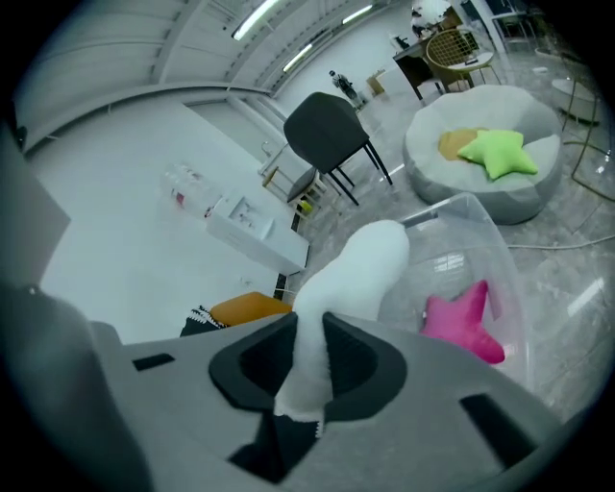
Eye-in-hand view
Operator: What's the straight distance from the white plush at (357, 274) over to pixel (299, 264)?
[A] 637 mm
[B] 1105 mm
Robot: B
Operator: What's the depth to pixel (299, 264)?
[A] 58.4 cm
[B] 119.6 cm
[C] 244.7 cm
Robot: B
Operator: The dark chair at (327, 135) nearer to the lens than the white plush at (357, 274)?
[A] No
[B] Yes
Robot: A
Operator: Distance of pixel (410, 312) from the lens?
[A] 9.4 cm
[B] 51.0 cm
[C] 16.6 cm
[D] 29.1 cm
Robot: B
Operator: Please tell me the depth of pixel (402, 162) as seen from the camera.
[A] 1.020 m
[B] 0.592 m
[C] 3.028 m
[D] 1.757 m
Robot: A
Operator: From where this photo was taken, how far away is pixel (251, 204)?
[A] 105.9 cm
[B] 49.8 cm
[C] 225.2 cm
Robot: A
